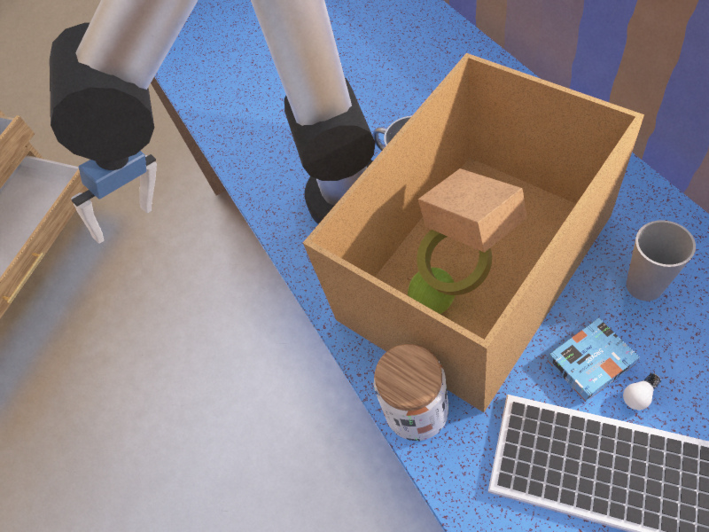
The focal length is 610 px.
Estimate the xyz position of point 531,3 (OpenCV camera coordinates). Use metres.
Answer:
(0.342, -0.507, 1.186)

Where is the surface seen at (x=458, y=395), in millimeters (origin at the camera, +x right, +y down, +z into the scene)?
(144, 180, 849)

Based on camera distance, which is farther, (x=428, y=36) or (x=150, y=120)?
(x=428, y=36)

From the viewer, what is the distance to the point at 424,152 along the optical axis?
2.971 feet

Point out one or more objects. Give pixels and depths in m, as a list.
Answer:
- box (592, 359): 0.822 m
- cup (660, 249): 0.853 m
- bulb (641, 392): 0.783 m

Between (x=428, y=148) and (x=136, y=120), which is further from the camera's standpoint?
(x=428, y=148)

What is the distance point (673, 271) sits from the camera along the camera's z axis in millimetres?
792

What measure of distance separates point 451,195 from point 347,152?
16.9 cm

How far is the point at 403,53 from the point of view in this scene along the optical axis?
123.0 cm

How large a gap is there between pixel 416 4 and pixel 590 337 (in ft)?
2.698

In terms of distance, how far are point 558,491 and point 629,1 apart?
74.9 cm

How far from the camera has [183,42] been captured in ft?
4.487

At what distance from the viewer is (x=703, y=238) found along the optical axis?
0.916m

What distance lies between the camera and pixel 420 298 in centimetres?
87.3

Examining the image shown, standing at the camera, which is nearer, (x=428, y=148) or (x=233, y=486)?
(x=428, y=148)

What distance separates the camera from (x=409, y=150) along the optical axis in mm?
865

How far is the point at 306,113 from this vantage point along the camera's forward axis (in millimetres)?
836

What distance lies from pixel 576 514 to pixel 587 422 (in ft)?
0.378
